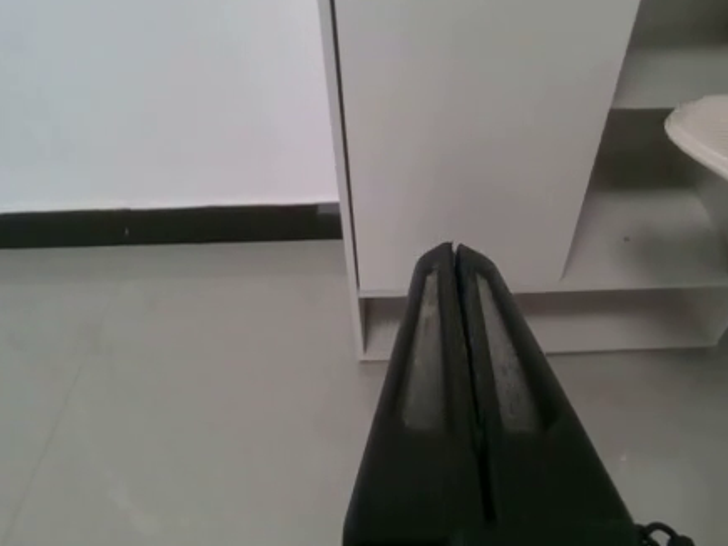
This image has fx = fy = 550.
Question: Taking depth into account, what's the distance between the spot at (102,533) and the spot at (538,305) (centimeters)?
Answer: ~64.8 centimeters

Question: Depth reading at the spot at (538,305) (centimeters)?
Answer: ~81.8 centimeters

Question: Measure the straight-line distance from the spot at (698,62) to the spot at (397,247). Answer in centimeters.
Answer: ~42.0 centimeters

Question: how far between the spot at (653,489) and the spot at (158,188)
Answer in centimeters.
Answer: ~85.1 centimeters

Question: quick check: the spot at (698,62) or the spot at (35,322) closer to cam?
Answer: the spot at (698,62)

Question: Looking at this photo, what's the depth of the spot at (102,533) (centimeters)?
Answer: ~64.4 centimeters

